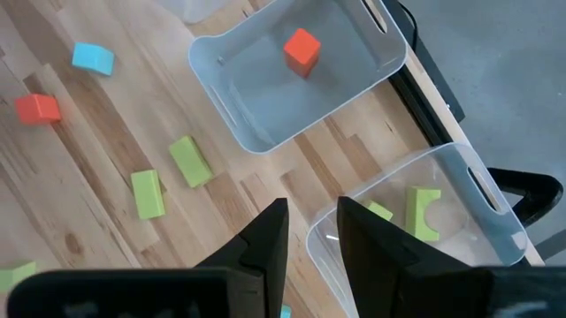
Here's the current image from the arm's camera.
The green block seen at column 191, row 163 is approximately 34 mm in width.
Measured along its longest side, the green block seen at column 191, row 163 is about 63 mm.
